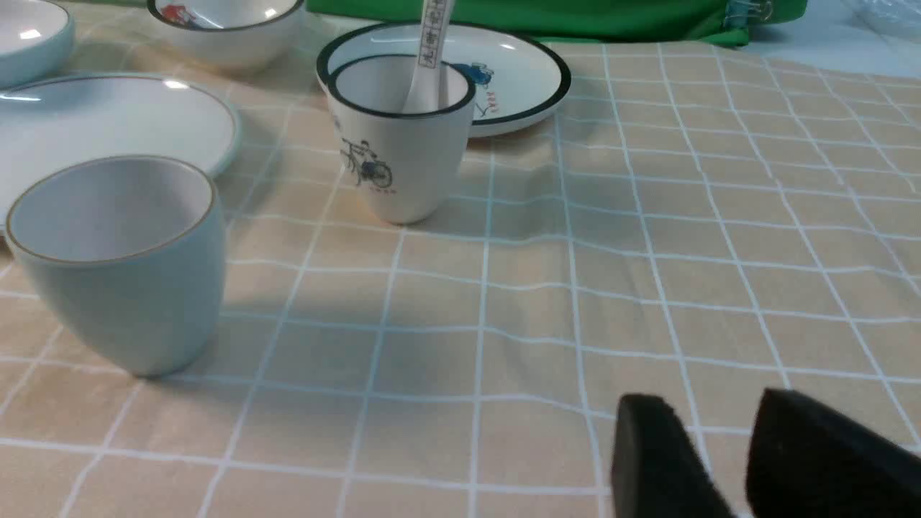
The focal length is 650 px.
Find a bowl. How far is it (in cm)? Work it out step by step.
Position in the image: (232, 33)
Edge pixels: (161, 35), (294, 35)
Span in the image = 294 − 161 = 133 px
Actual span ≈ 9.0 cm
Depth = focal length × actual span / span in the image = 650 × 9.0 / 133 = 44.0 cm
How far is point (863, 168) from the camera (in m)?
0.461
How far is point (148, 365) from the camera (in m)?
0.267
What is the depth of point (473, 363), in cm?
29.5
